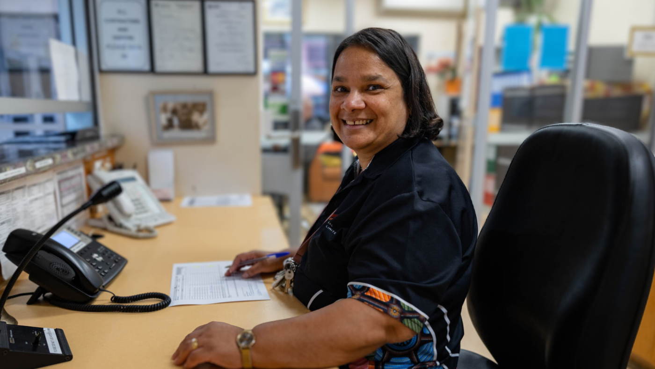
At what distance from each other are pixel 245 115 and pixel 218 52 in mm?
340

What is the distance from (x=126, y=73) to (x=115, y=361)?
1655 millimetres

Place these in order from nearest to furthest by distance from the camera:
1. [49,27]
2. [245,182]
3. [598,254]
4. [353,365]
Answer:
1. [598,254]
2. [353,365]
3. [49,27]
4. [245,182]

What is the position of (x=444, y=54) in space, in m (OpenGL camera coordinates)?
(1.59, 1.78, -5.64)

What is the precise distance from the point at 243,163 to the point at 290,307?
136 cm

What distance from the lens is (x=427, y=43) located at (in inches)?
221

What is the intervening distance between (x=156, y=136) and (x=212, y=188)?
0.39m

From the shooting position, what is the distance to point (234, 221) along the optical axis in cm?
176

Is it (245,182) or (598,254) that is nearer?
(598,254)

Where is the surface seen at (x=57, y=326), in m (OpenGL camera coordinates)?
(-0.59, -0.31, -0.90)

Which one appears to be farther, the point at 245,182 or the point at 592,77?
the point at 592,77

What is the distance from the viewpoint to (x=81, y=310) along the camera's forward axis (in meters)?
0.96

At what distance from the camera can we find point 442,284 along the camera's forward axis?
76cm

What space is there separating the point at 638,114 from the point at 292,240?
317 cm

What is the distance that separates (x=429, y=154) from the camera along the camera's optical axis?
92 cm

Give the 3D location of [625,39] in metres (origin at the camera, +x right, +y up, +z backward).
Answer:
(2.71, 1.32, -3.77)

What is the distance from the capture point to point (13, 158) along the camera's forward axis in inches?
48.2

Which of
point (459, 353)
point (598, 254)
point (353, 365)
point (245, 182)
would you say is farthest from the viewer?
point (245, 182)

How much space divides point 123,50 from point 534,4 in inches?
182

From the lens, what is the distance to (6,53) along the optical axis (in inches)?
64.8

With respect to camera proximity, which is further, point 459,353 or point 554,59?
point 554,59

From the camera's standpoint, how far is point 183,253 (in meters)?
1.39

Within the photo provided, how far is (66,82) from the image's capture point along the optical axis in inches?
69.5
